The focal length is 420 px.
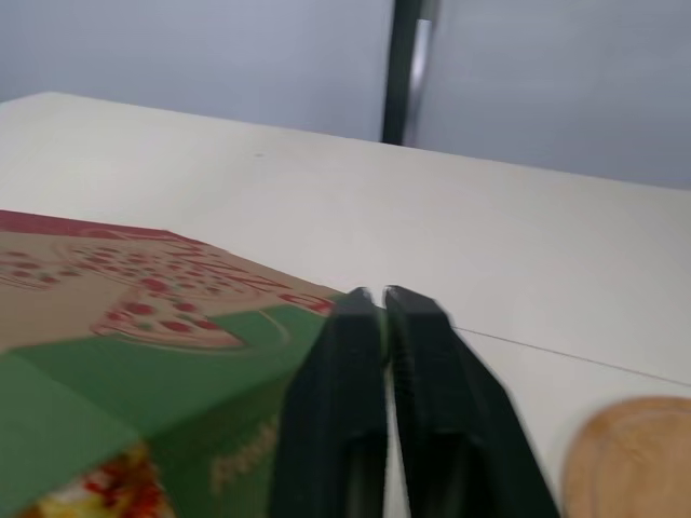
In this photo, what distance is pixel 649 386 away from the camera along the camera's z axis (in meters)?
0.295

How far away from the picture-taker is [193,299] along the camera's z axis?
149 millimetres

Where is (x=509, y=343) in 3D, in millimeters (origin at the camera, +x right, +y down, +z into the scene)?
(126, 61, 322)

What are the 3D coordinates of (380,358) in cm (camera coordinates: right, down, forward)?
(0.6, 1.6, 6.9)

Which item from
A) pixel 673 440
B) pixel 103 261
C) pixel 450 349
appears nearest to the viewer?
pixel 450 349

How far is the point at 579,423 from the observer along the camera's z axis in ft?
0.876

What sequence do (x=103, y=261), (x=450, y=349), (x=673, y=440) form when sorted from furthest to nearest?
(x=673, y=440)
(x=103, y=261)
(x=450, y=349)

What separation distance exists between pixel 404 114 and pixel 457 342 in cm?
76.9

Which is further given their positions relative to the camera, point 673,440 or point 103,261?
point 673,440

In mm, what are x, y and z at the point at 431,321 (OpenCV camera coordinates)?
(16, 10, 77)

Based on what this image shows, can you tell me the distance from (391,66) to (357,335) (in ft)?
2.510

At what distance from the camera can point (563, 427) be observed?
26.4cm

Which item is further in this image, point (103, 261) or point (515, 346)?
point (515, 346)

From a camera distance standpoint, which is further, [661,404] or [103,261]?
[661,404]

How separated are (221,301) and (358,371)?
10.2 cm

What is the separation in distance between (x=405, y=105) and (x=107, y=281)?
2.363 feet

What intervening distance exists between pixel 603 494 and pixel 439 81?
2.259ft

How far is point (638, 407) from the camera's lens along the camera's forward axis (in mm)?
263

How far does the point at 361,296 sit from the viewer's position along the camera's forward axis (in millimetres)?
90

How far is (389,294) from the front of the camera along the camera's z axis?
9.1 cm

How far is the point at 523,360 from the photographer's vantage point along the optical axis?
308mm

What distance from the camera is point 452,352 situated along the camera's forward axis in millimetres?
71

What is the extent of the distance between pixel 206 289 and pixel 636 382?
30.3cm
